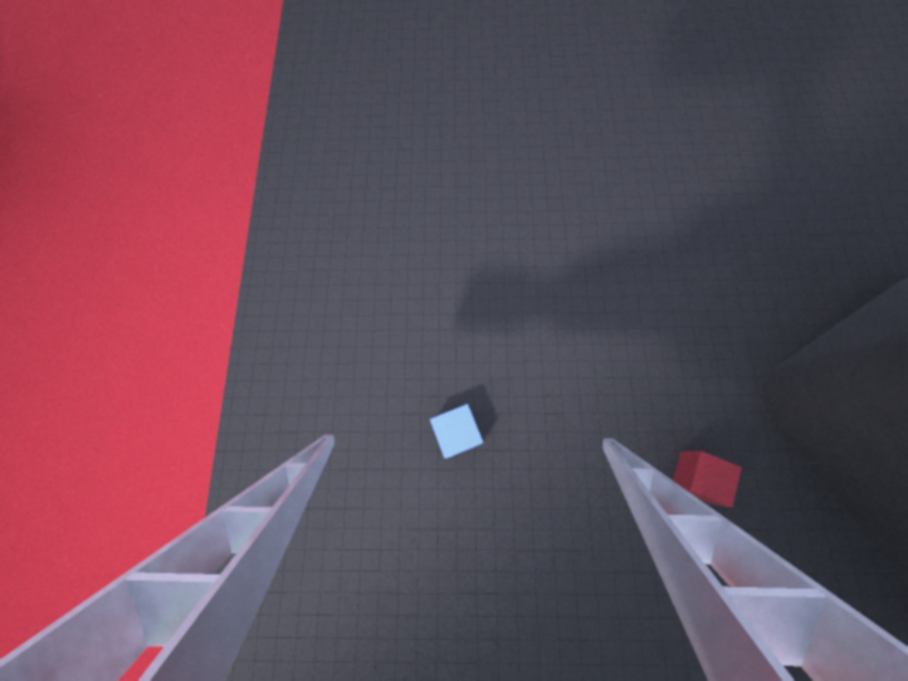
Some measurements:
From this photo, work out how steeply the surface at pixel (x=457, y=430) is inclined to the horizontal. 0°.
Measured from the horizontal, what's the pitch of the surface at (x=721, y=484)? 0°.
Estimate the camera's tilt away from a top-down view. 16°.
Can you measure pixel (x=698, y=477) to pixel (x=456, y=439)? 14 cm.
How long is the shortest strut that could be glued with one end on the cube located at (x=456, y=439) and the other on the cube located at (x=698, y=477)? 12 cm.
